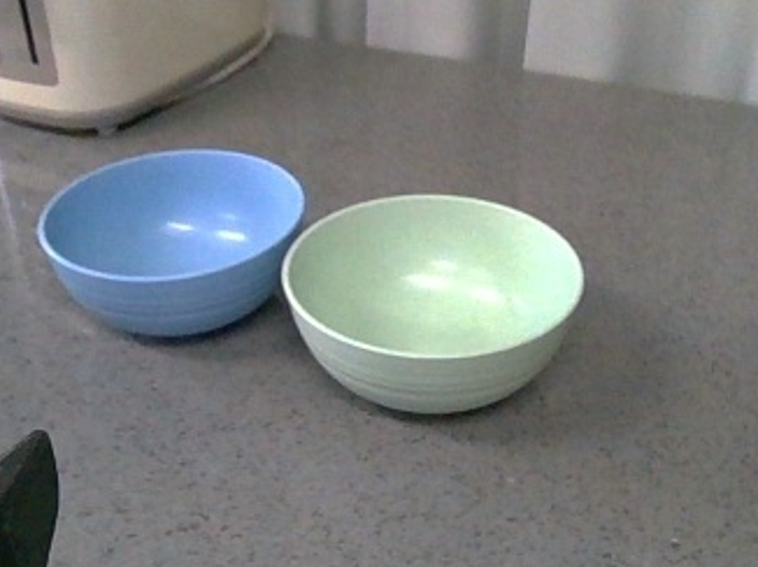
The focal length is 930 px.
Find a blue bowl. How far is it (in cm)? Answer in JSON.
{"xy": [168, 240], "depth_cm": 53.3}
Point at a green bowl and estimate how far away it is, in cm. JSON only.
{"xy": [431, 303], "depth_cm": 48.2}
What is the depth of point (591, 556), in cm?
35.1
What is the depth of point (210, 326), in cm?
45.4
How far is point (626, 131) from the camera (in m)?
0.687
